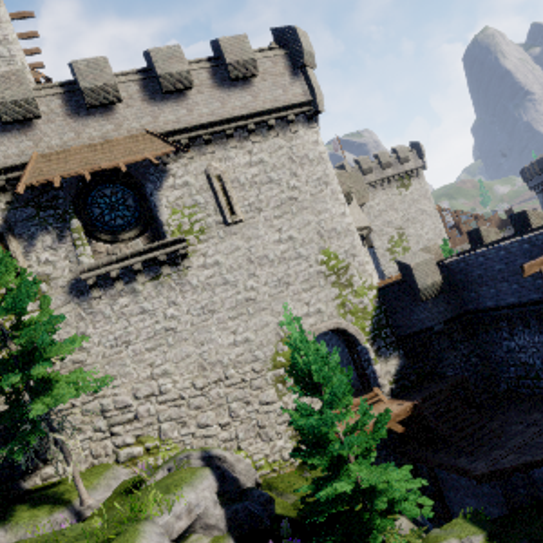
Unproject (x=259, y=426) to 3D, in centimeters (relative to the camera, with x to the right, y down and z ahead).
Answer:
(-33, 639, 2427)

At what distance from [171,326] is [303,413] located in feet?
29.6

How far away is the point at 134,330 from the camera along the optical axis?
24201 mm

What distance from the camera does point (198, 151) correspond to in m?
26.0

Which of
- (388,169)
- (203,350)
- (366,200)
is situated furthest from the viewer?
(388,169)

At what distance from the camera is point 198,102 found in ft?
84.9

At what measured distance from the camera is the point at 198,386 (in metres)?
24.1

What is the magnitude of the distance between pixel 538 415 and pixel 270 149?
1639 centimetres

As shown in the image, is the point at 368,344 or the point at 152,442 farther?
the point at 368,344

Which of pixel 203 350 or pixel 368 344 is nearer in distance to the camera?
pixel 203 350

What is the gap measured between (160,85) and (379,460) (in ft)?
60.7

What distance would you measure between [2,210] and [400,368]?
17686 mm

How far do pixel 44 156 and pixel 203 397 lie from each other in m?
11.1

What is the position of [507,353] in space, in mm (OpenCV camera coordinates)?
(11003, 3826, 25405)

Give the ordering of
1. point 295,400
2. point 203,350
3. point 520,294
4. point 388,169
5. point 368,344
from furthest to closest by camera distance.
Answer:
point 388,169 → point 368,344 → point 203,350 → point 520,294 → point 295,400

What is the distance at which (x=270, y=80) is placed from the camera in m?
26.9

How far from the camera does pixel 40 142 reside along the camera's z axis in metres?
24.0

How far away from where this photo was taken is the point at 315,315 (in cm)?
2619

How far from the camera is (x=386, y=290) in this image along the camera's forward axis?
88.8 feet

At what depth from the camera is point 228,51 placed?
2603cm

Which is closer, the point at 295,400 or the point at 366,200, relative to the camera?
the point at 295,400

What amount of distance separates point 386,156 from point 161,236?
43.9 m

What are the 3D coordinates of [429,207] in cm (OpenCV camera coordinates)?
(1873, -754, 6573)
